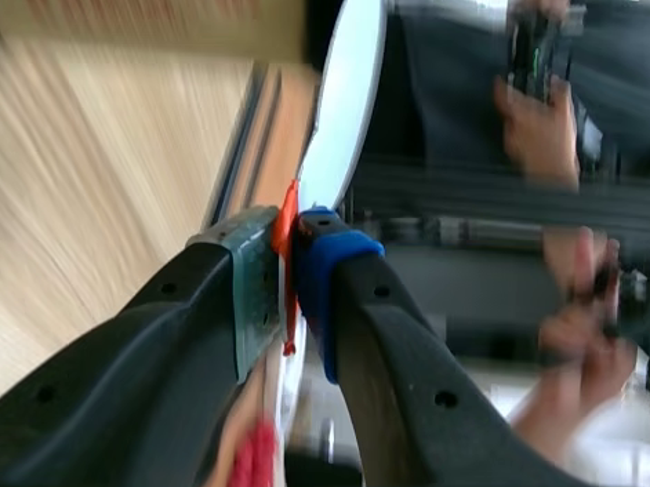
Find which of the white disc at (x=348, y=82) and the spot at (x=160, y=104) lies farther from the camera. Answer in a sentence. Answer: Of the white disc at (x=348, y=82) and the spot at (x=160, y=104), the camera is farther from the spot at (x=160, y=104).
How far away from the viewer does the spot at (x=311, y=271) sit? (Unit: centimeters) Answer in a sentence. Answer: The camera is separated from the spot at (x=311, y=271) by 10.2 cm.
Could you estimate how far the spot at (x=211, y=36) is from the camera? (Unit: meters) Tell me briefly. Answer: The depth of the spot at (x=211, y=36) is 0.149 m.
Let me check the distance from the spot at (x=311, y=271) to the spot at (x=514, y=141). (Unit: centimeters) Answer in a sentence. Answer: The spot at (x=311, y=271) and the spot at (x=514, y=141) sit about 74.5 cm from each other.
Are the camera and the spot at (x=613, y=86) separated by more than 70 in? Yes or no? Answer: no
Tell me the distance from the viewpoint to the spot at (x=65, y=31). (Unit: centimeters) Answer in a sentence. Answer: Looking through the camera, the spot at (x=65, y=31) is about 15.7 cm away.
